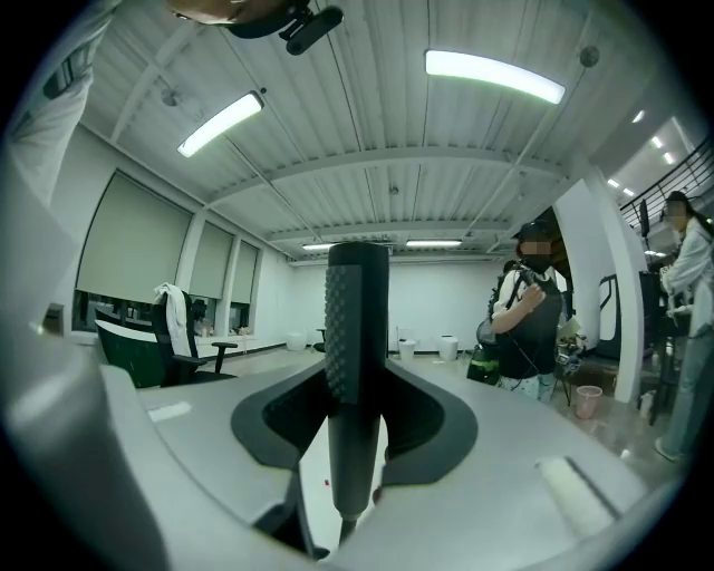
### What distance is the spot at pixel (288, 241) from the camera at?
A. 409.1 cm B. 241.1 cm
A

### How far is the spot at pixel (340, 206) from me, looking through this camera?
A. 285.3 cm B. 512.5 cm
A

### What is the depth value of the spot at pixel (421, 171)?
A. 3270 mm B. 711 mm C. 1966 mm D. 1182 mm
C

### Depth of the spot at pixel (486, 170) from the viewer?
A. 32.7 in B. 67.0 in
B

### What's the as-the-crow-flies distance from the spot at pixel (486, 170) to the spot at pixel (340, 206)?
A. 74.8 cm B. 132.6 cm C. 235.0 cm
C

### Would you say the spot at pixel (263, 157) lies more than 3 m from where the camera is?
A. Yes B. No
B

